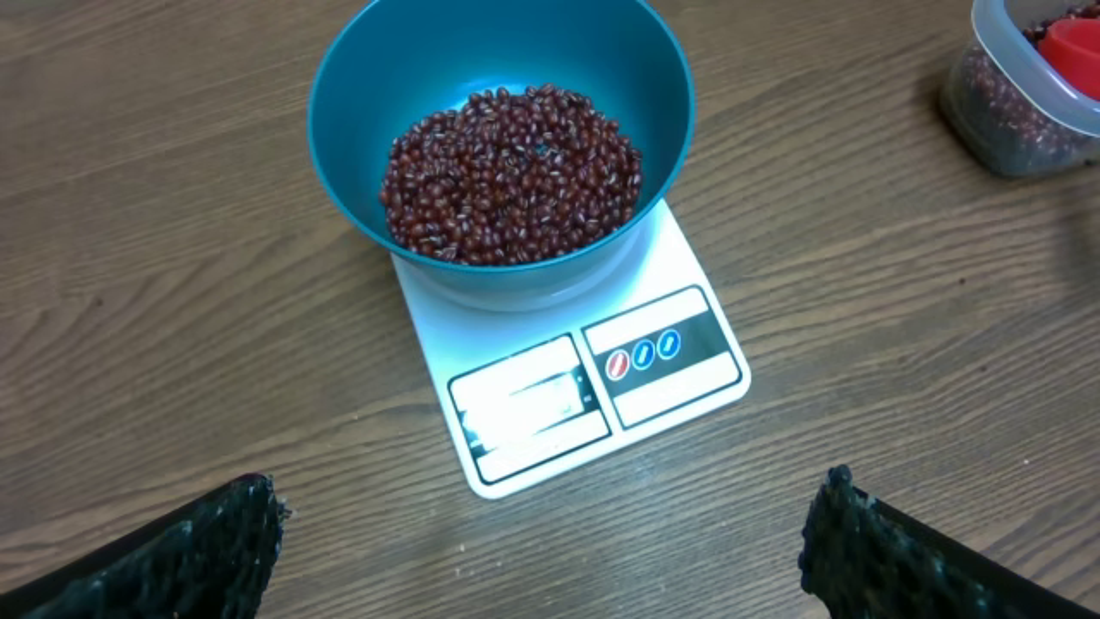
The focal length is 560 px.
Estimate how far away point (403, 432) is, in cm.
29.4
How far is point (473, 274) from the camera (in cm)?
21.8
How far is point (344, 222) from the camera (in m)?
0.340
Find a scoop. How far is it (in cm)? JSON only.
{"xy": [1071, 42], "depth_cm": 30.4}
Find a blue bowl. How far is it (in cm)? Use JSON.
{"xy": [421, 52], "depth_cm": 29.0}
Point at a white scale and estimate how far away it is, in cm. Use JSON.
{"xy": [571, 377], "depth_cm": 28.3}
